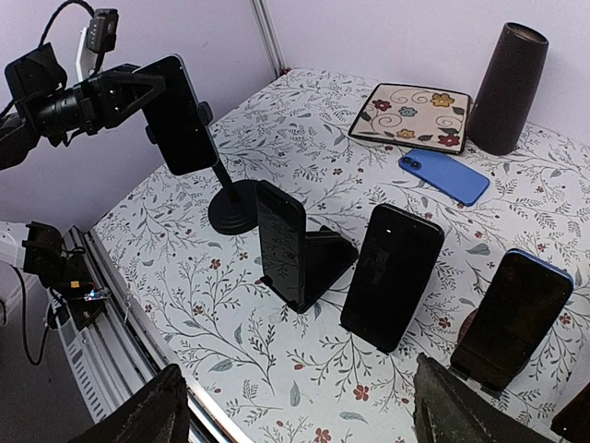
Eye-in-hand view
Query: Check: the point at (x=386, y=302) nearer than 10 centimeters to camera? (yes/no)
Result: No.
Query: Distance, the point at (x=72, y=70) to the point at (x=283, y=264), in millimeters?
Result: 609 millimeters.
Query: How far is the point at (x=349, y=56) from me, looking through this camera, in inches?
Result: 27.9 inches.
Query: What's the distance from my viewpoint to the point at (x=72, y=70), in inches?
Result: 19.6 inches.
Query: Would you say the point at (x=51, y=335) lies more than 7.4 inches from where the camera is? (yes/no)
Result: Yes.
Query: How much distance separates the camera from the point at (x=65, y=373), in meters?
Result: 0.380 meters.
